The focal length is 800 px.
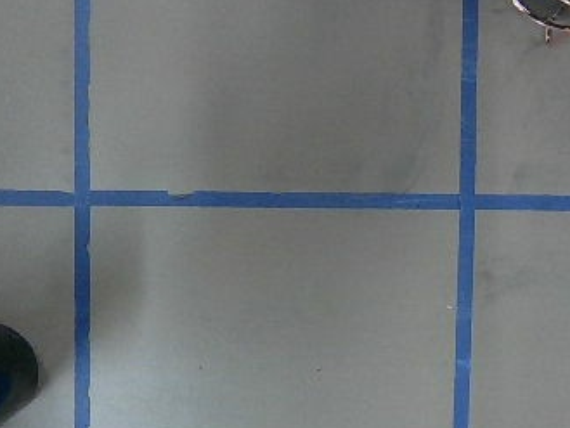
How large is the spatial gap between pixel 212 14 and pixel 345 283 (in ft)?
0.621

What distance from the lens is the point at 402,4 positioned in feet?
1.636

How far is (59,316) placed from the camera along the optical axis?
0.531 metres

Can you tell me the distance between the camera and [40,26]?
0.521 meters

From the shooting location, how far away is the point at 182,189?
1.701 ft

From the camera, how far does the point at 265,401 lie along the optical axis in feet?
1.710

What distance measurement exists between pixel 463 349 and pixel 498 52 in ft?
0.623

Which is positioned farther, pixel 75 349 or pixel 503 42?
pixel 75 349

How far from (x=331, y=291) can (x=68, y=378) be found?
18.0cm

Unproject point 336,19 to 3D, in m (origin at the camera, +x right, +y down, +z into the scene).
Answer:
(0.033, -0.122, 0.503)

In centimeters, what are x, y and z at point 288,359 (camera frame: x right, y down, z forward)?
(0.2, 9.4, 51.8)

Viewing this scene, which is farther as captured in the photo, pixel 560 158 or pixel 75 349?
pixel 75 349

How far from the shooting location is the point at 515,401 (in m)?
0.506

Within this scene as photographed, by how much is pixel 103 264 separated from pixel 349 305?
0.160 metres

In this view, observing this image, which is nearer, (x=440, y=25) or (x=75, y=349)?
(x=440, y=25)

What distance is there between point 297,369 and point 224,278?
7.6cm

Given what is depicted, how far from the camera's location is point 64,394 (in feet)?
1.750

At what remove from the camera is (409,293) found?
508mm

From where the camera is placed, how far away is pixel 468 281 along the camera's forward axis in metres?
0.504

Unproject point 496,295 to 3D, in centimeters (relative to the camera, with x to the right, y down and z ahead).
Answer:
(13.5, 5.2, 50.3)
